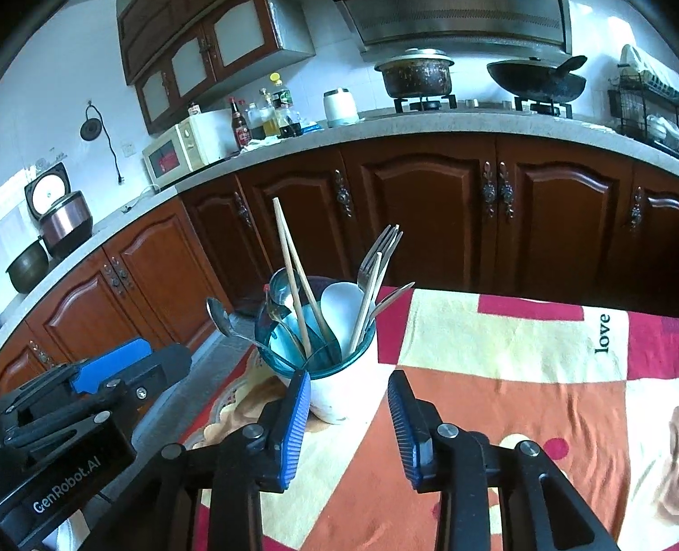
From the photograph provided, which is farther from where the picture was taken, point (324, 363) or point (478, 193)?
point (478, 193)

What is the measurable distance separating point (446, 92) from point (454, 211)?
40.9 cm

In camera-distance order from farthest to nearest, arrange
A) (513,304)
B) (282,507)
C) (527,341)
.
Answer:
(513,304), (527,341), (282,507)

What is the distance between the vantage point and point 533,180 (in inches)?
20.59

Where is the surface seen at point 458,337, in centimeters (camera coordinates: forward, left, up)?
(33.3, -15.5, -7.8)

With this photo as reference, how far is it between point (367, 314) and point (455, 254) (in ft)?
1.95

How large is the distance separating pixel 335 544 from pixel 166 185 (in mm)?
1691

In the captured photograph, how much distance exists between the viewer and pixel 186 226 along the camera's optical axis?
1.11 m

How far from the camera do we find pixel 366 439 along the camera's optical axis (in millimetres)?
271

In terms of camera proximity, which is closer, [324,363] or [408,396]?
[408,396]

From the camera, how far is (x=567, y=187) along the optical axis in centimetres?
48.1

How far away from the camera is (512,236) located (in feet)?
2.05

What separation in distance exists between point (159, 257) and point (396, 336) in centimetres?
106.3

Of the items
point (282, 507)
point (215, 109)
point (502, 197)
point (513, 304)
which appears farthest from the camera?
point (215, 109)

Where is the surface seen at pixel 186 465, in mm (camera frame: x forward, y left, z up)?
(57, 45, -53)

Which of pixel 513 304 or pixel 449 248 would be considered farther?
pixel 449 248

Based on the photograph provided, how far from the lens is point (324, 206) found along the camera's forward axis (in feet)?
2.73

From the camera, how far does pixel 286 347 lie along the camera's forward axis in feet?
0.98

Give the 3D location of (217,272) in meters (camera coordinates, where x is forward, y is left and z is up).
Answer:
(1.268, 0.597, 0.028)

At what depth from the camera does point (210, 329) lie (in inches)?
50.02

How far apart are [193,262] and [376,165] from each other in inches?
36.32

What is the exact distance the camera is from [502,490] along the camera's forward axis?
0.05 m

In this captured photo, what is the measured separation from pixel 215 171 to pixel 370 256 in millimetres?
913
